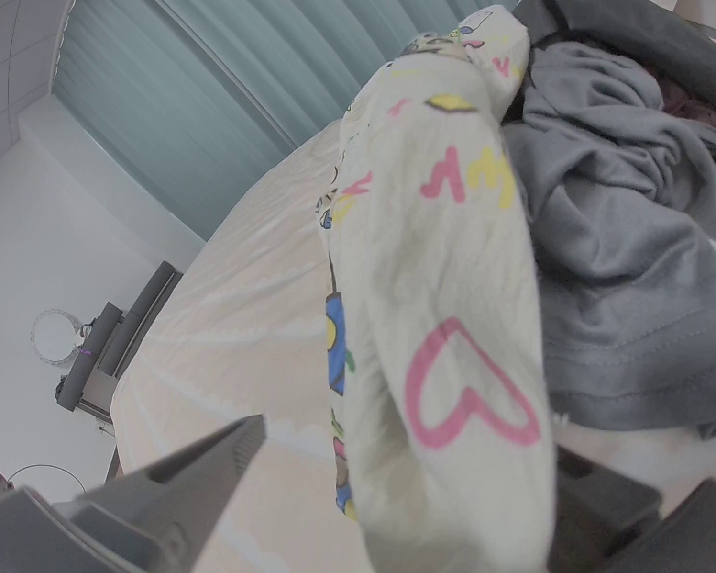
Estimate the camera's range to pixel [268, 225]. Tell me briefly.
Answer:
Pixel [268, 225] sits about 44 centimeters away.
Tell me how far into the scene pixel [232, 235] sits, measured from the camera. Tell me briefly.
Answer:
It's roughly 71 centimeters from the lens.
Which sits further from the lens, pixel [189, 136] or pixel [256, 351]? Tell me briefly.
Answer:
Pixel [189, 136] is the more distant one.
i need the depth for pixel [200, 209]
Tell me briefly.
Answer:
That's 210 centimeters.
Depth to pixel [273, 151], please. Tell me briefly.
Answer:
Looks like 153 centimeters.
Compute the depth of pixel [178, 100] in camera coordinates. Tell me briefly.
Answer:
Close to 125 centimeters.
